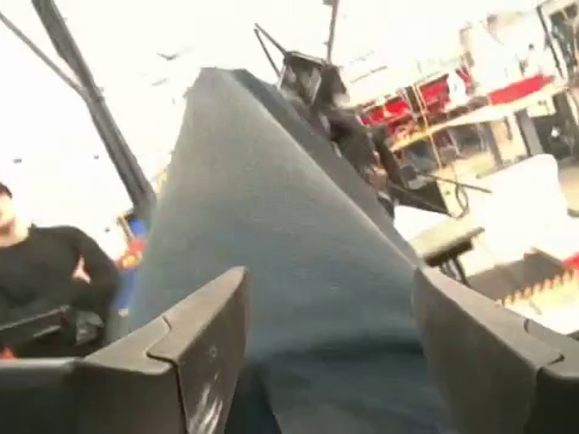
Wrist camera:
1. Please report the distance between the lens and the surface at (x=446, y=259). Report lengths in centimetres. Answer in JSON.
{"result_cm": 110.2}
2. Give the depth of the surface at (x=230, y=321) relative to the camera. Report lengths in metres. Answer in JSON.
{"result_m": 0.084}
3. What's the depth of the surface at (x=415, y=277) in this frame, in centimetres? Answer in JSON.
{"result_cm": 10.3}
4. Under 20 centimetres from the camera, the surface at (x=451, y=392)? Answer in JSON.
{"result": true}
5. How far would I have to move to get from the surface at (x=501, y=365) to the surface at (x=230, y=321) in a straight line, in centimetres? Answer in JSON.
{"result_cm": 5.3}
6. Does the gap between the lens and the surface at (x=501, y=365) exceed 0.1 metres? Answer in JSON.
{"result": false}
